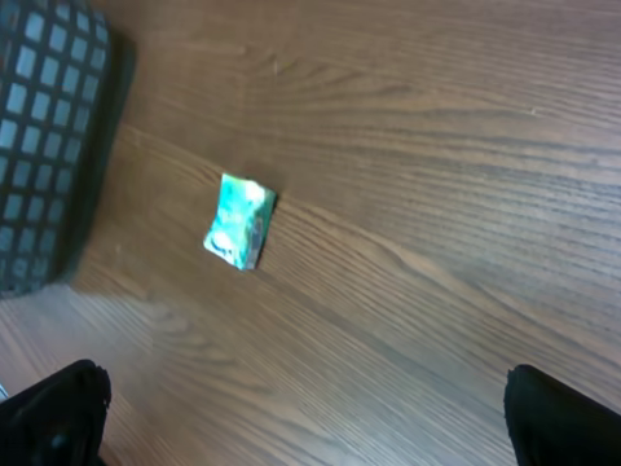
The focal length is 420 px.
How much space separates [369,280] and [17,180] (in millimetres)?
380

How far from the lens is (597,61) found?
266 mm

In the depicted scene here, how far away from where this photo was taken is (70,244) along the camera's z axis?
52.0 cm

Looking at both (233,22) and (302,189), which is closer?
(302,189)

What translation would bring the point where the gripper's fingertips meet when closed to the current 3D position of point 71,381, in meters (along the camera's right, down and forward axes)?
(-0.047, -0.006, -0.014)

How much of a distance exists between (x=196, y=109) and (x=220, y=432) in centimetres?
32.9

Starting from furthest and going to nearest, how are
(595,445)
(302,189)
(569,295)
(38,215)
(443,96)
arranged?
(38,215), (302,189), (443,96), (569,295), (595,445)

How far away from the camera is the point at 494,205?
0.29 m

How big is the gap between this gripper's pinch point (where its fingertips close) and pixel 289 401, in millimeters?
290

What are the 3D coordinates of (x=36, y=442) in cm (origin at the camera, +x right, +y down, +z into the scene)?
(-4.5, 3.4, 6.9)

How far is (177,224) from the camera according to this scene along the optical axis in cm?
45.1

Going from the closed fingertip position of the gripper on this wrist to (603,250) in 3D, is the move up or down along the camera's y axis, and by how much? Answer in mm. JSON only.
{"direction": "up", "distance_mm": 24}

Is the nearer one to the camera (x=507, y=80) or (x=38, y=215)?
(x=507, y=80)

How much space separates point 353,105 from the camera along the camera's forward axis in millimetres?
354

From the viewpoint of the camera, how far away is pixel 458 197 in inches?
11.95

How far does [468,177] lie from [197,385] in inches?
12.52

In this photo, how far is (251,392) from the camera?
0.38 m

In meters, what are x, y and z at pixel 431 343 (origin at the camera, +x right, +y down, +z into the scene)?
(0.088, 0.080, 0.305)

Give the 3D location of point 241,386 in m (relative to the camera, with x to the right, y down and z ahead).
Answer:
(-0.064, 0.142, 0.390)

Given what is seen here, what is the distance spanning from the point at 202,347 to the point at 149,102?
0.948 ft

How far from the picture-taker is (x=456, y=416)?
11.49 inches

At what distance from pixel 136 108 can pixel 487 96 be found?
1.307ft

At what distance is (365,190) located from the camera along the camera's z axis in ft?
1.12

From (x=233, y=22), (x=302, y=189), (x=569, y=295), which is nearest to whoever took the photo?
(x=569, y=295)

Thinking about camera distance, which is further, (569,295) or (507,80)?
(507,80)

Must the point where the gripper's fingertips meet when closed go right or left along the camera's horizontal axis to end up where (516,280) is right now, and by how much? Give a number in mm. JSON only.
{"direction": "right", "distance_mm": 138}

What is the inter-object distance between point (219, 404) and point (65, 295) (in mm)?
288
